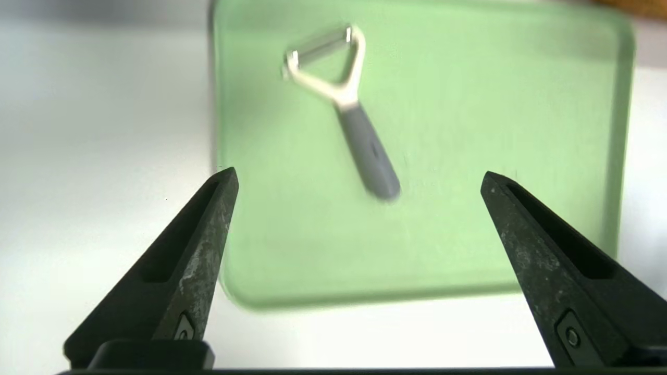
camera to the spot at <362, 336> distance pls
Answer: about 310 millimeters
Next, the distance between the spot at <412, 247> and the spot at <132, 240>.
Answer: about 239 millimeters
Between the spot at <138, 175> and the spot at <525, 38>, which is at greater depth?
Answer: the spot at <525, 38>
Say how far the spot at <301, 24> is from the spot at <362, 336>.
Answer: about 279 millimeters
